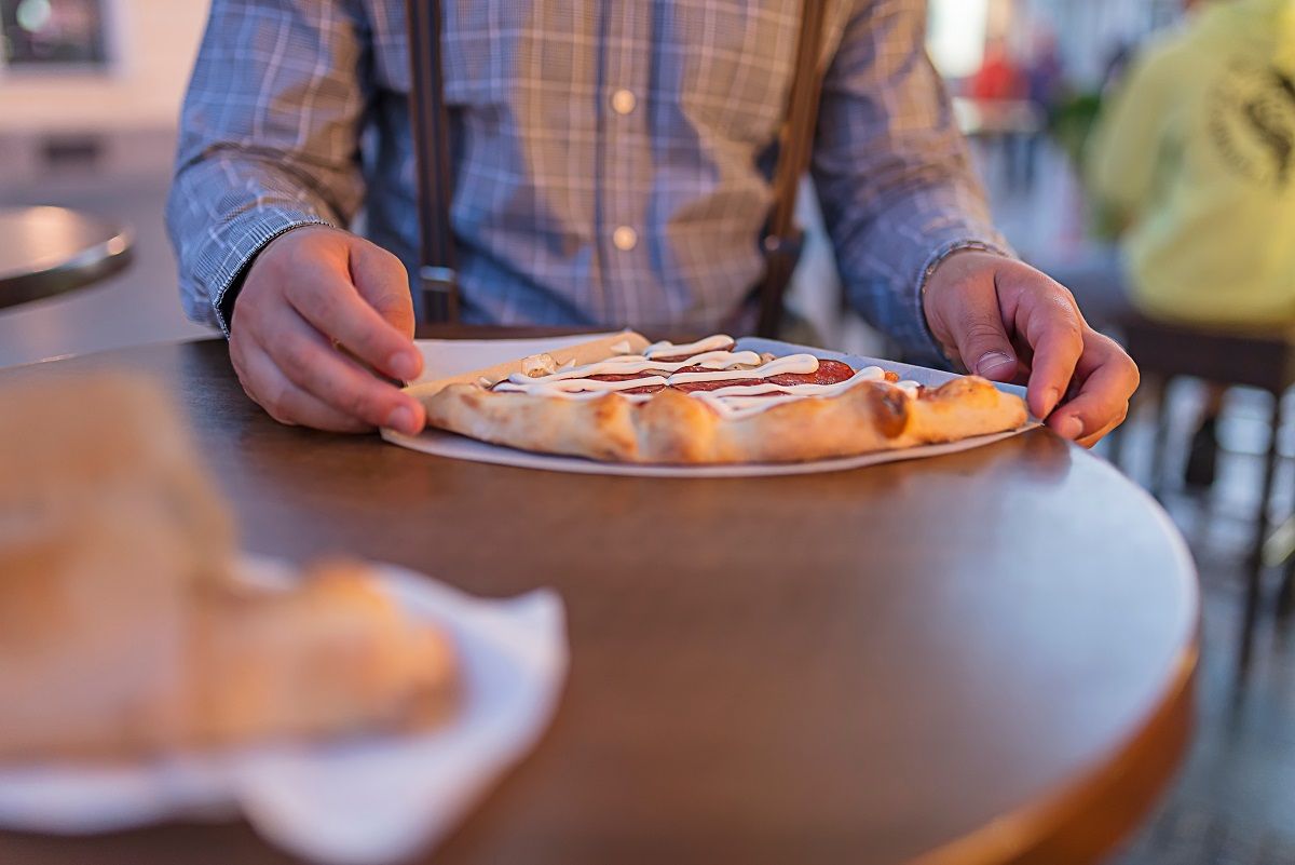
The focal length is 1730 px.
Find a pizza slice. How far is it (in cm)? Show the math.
Location: (707, 407)
Edge pixels: (412, 391), (1023, 411)
Size in pixels = √((1023 − 412)² + (411 − 391)²) = 611 px
Real size ≈ 29.4 cm
Depth = focal length × real size / size in pixels = 1730 × 29.4 / 611 = 83.2 cm
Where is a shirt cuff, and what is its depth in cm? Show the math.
Location: (245, 252)
Edge pixels: (209, 297), (283, 207)
Size in pixels = √((283 − 209)² + (297 − 207)²) = 117 px
Real size ≈ 6.2 cm
Depth = focal length × real size / size in pixels = 1730 × 6.2 / 117 = 91.7 cm
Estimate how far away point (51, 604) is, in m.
0.58
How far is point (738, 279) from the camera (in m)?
1.24
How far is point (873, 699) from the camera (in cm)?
61.0
